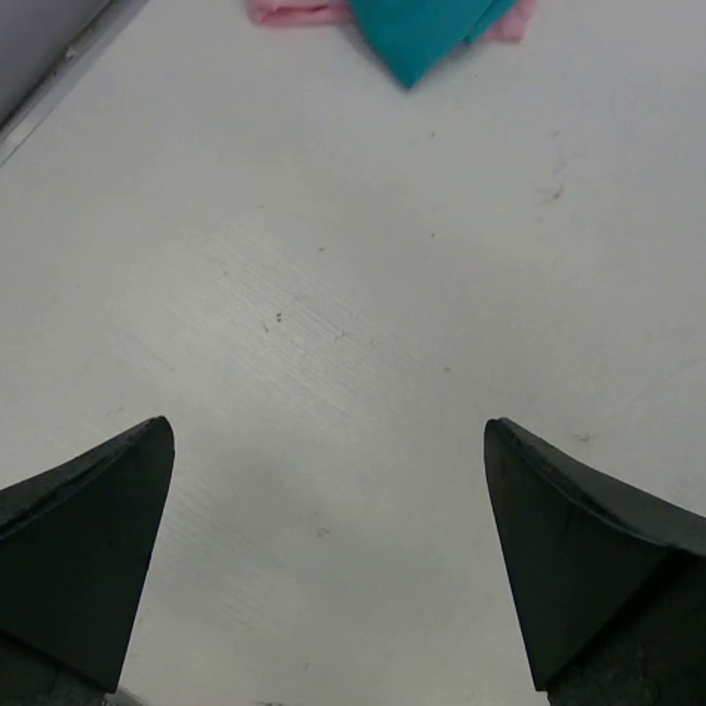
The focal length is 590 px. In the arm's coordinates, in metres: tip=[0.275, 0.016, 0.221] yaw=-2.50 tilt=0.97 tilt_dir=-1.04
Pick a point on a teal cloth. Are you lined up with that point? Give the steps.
Teal cloth: at (410, 33)
Where the gripper would land, going straight down: (289, 417)
Error right in the picture ~ 0.066 m
Error up in the picture ~ 0.234 m
Picture right, in the arm's axes = (cos(yaw), sin(yaw)) = (cos(-2.50), sin(-2.50)) = (-0.801, -0.598)
Picture up, in the arm's axes = (-sin(yaw), cos(yaw)) = (0.598, -0.801)
Move = error right * picture right + error up * picture up = 0.066 * (-0.801, -0.598) + 0.234 * (0.598, -0.801) = (0.087, -0.227) m
Goal = tip + move = (0.275, 0.016) + (0.087, -0.227) = (0.362, -0.211) m
Distance to move = sqrt(0.087**2 + (-0.227)**2) = 0.243 m
Lined up (within 0.02 m)? 0.243 >= 0.02, so no
